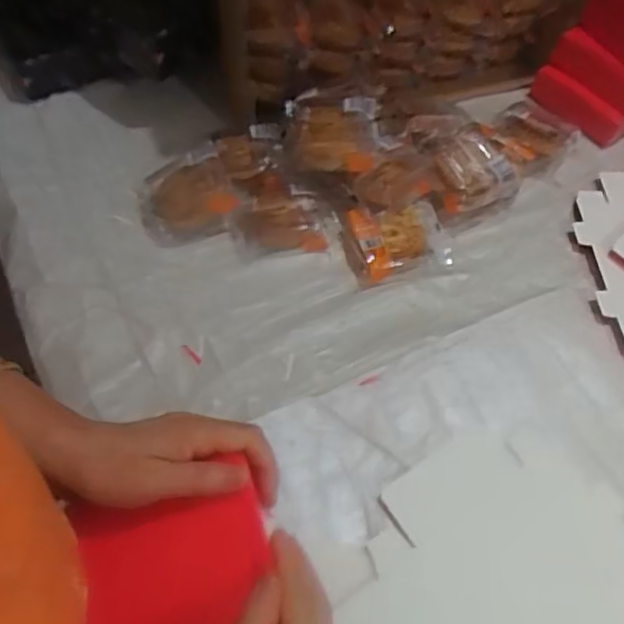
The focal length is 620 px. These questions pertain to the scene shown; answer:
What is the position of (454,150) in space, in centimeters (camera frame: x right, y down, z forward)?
(16.1, -18.4, 70.4)

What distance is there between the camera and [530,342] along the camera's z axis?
2.079 feet

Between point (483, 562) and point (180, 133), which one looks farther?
point (180, 133)

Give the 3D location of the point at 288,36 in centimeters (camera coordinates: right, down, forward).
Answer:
(-2.7, -31.8, 71.6)

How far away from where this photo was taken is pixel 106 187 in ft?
2.28

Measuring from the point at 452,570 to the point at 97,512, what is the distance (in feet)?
0.94

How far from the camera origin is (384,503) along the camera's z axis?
0.53 meters

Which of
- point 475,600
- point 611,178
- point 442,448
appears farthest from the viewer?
point 611,178

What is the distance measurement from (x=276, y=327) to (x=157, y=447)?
0.796 ft

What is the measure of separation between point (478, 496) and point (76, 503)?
331mm

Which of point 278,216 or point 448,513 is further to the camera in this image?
point 278,216

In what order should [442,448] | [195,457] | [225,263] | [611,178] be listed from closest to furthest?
[195,457] → [442,448] → [225,263] → [611,178]

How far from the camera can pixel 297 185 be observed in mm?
689

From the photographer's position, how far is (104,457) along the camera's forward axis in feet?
1.27

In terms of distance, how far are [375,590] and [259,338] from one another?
0.817 ft

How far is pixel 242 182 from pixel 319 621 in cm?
48.1

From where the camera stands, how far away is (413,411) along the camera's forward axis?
0.58 meters

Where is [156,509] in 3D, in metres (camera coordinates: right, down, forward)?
(-0.097, 0.124, 0.387)

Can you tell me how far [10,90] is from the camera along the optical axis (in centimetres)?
77.1

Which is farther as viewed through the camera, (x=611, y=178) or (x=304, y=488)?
(x=611, y=178)

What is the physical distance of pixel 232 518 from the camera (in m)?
0.39

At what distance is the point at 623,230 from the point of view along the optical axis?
70.1 cm

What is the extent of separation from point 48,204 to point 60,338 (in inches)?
7.27
